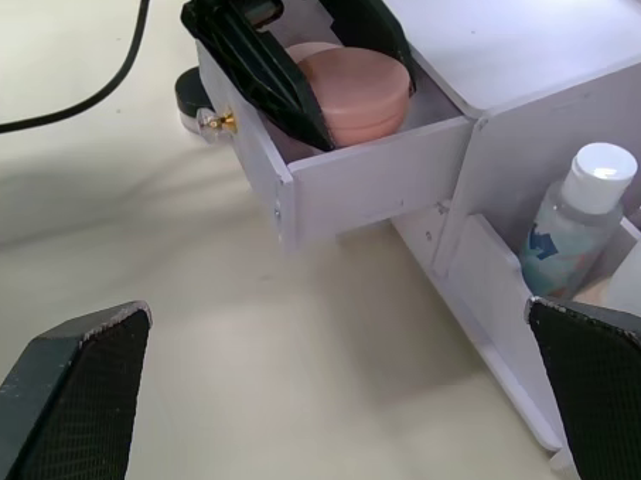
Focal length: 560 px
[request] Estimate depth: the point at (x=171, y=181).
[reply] 0.38 m
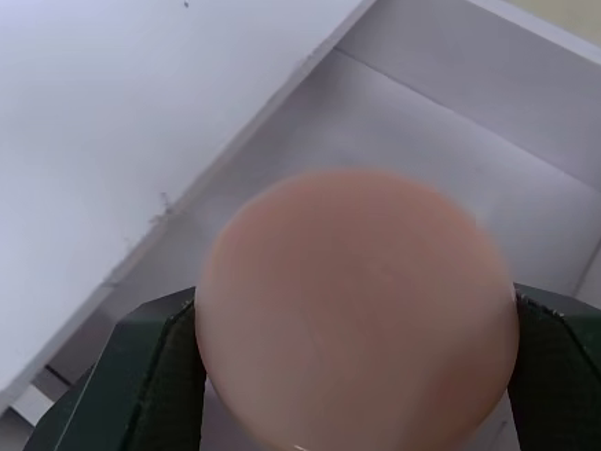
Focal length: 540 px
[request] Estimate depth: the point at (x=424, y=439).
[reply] 0.07 m
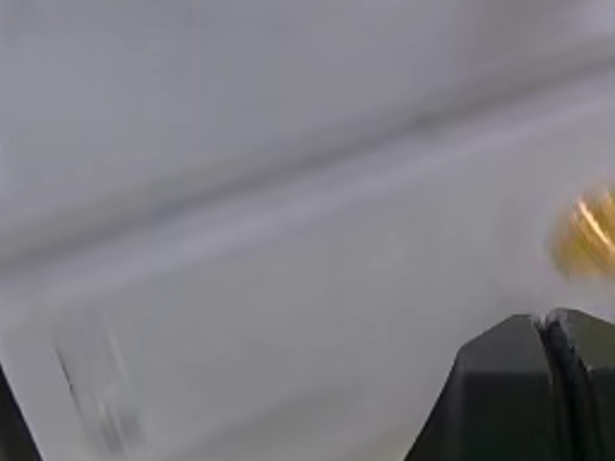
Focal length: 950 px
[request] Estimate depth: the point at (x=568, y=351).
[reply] 0.08 m
